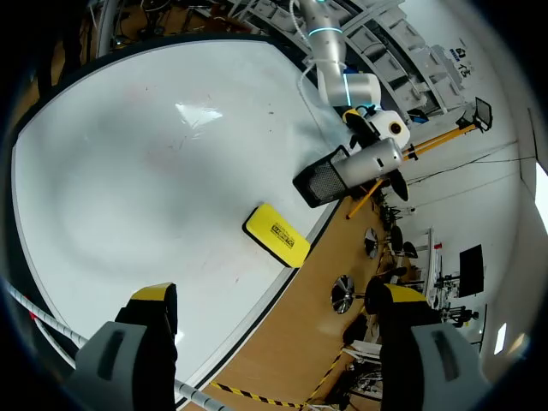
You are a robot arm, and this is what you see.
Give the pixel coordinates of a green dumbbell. I can't find the green dumbbell in this picture.
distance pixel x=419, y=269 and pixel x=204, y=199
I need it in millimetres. 4189 mm
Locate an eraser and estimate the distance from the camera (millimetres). x=276, y=235, 265 mm
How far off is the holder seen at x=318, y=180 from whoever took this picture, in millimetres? 310 mm
